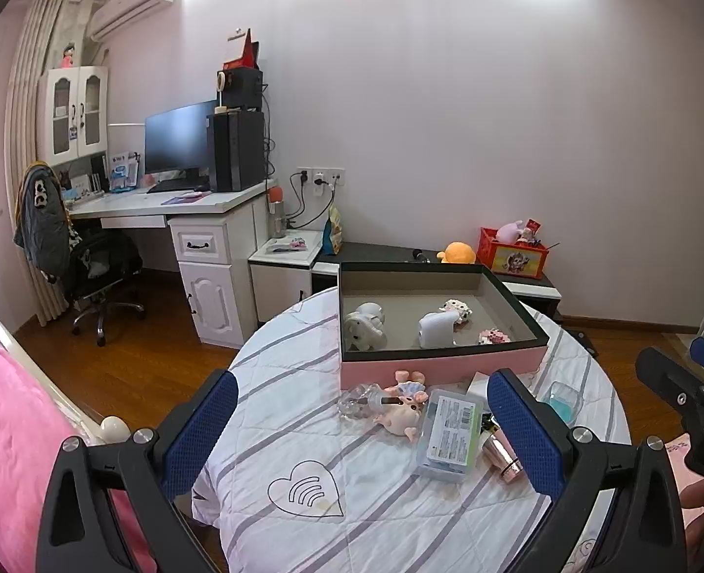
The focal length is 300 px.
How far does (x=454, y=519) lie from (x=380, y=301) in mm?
367

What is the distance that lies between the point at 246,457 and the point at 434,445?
18.3cm

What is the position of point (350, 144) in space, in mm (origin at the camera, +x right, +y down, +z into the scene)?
(-10, -702, 1382)

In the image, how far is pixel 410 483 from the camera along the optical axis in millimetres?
237

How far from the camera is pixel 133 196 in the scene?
1353 millimetres

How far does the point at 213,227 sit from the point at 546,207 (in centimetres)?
163.8

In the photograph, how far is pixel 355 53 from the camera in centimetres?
115.0

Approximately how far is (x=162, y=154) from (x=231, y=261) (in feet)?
2.898

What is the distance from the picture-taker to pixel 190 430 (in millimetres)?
71

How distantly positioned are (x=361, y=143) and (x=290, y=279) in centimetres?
74.3

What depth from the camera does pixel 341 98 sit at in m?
1.275

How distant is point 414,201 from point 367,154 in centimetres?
33.4

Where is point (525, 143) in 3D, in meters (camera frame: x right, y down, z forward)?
(0.875, -0.724, 1.222)

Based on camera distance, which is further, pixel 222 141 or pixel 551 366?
pixel 222 141

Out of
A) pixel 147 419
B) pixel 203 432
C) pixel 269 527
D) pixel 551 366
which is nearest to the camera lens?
pixel 203 432

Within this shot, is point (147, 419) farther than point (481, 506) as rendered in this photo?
Yes

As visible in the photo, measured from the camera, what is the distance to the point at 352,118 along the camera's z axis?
1.317m

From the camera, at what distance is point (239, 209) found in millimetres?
1197

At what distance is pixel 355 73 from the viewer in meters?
1.203

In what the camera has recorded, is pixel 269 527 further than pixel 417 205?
No

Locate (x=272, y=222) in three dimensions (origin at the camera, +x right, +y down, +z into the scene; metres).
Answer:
(-0.408, -0.324, 1.490)

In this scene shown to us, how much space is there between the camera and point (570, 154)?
118.5cm

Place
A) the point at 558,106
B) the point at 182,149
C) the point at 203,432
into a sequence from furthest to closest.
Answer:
the point at 182,149
the point at 558,106
the point at 203,432
